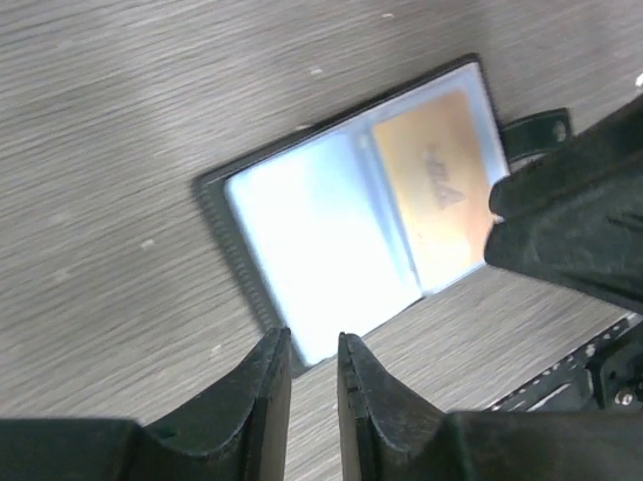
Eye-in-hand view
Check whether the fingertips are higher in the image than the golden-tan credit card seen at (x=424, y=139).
no
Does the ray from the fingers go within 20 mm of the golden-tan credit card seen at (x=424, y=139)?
no
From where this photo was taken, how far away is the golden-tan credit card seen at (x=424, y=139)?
around 240 mm
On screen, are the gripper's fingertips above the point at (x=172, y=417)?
yes
